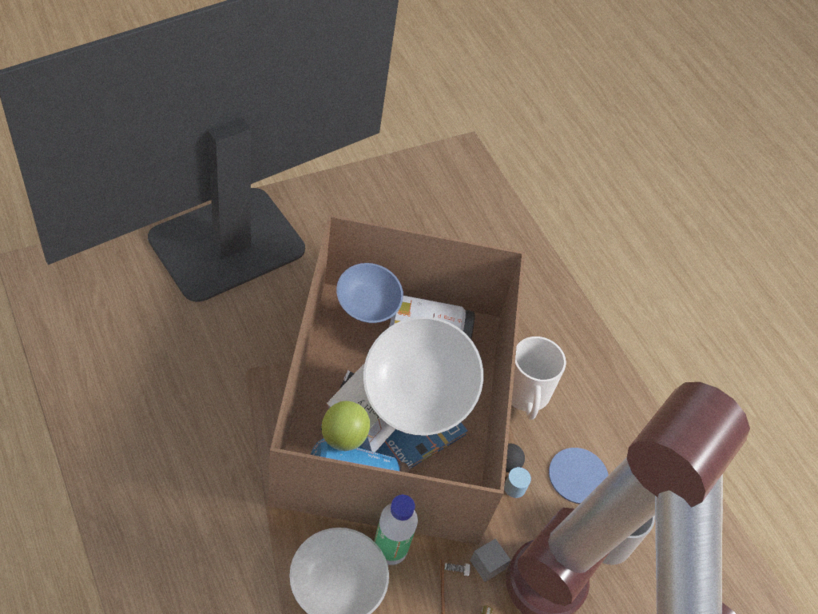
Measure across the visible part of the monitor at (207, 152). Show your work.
Real size ~ 57.1 cm
Edge pixels: (31, 206), (383, 99)
Size in the image = sqrt((383 - 31)**2 + (206 - 99)**2) = 368 px
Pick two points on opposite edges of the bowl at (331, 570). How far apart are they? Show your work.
Real size ~ 12.9 cm
Edge pixels: (290, 570), (387, 570)
Size in the image = 387 - 290 = 97 px
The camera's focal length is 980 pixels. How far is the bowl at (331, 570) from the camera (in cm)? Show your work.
Distance = focal length * real size / size in the image = 980 * 12.9 / 97 = 130.3 cm
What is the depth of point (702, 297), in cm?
287.4
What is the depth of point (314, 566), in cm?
132.6
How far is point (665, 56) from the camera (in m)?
3.50
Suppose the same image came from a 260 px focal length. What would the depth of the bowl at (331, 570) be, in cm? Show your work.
Distance = focal length * real size / size in the image = 260 * 12.9 / 97 = 34.6 cm
